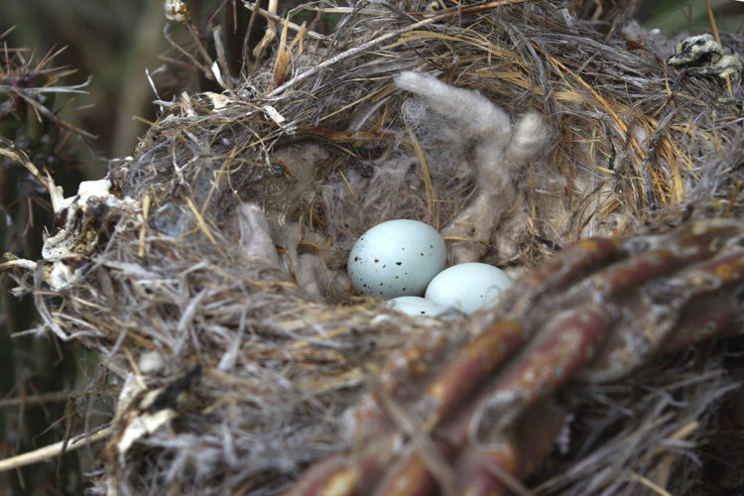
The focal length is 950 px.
**distance camera the white fluff seen at x=486, y=155
A rough figure will do. Don't use digits.**
one hundred seventy-five millimetres

**distance camera the egg shell seen at x=396, y=259
A rough figure will do. Don't use digits.**
one hundred sixty-two millimetres

**distance camera the spot at x=276, y=175
A rough figure will do. Don't use digits.**
one hundred sixty-six millimetres

**distance camera the spot at x=529, y=292
A rough figure will do. Don't use digits.**
one hundred nineteen millimetres

**distance camera the spot at x=70, y=13
A rough figure will do. Don't use digits.**
one hundred eighty millimetres

**distance camera the spot at x=458, y=228
A rough figure will do. Don't use digits.**
one hundred seventy-seven millimetres

**Could you tell me how far apart the white fluff seen at x=486, y=155 and the egg shell seen at x=396, y=259 really are? A rough figure will do. Don't use digits.**
twenty-eight millimetres

